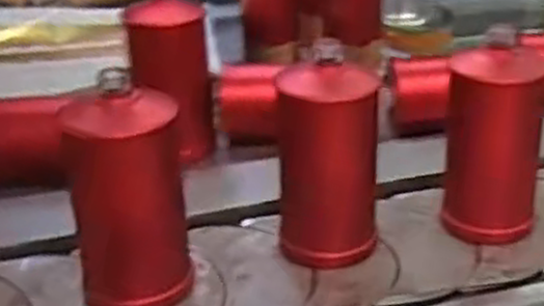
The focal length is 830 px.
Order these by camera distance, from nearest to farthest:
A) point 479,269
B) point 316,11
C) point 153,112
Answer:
point 153,112
point 479,269
point 316,11

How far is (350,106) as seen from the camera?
0.67m

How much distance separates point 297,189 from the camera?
710mm

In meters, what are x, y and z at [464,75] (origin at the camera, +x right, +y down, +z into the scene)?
(0.168, -0.068, 0.709)

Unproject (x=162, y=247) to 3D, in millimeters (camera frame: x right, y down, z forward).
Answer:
(-87, 76, 692)

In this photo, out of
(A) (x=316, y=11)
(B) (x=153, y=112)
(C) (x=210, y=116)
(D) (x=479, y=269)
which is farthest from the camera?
(A) (x=316, y=11)

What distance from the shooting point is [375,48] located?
1.20 meters

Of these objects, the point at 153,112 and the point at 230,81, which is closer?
the point at 153,112

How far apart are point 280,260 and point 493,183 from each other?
0.20m

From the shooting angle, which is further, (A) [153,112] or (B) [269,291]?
(B) [269,291]

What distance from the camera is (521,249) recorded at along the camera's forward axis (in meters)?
0.73

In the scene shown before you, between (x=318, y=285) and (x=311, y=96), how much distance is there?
163mm

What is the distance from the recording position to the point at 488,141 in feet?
2.36

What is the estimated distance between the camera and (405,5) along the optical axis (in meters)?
1.45

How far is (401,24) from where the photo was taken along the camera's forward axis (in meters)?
1.43

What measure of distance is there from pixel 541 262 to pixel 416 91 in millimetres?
285

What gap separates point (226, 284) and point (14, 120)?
14.32 inches

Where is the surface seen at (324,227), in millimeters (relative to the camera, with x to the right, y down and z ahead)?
(46, 64, 714)

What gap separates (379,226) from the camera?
2.532 ft

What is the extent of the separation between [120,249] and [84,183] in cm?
6.2

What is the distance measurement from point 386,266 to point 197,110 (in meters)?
0.30

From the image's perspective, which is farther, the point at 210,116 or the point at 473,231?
the point at 210,116

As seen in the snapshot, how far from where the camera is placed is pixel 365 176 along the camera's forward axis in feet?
2.33
